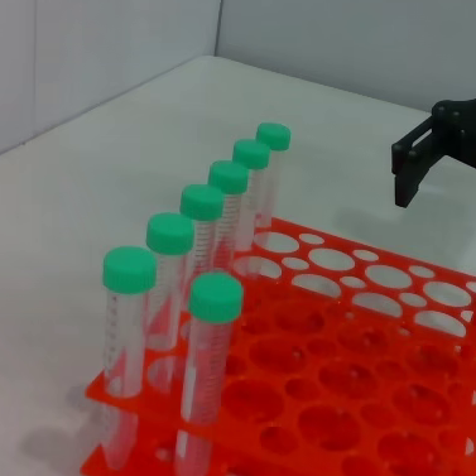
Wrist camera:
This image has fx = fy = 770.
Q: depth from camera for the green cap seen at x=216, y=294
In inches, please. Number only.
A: 11.7
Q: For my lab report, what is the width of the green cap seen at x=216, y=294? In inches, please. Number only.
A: 0.8
